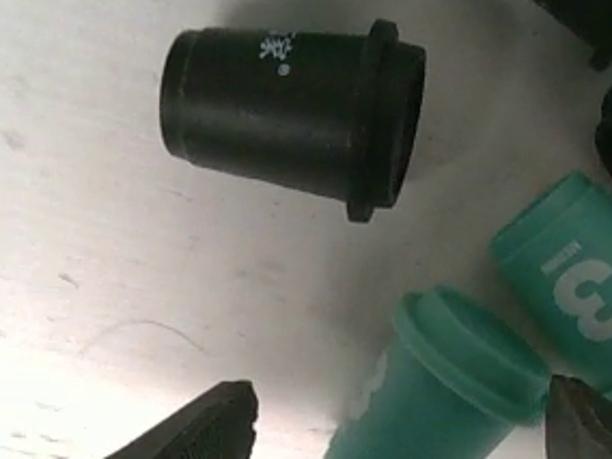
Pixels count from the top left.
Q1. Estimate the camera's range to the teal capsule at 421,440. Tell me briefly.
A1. Close to 156 mm.

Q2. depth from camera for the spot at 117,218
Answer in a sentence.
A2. The depth is 179 mm.

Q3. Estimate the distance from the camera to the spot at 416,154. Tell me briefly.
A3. About 176 mm.

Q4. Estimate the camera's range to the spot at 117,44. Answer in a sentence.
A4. It's roughly 175 mm from the lens.

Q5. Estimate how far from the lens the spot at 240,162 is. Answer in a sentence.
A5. It's roughly 155 mm from the lens.

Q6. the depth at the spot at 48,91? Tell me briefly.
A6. Somewhere near 176 mm.

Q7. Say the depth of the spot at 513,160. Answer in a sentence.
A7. I'd estimate 176 mm.

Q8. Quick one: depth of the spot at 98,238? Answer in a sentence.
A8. The camera is 179 mm from the spot at 98,238.

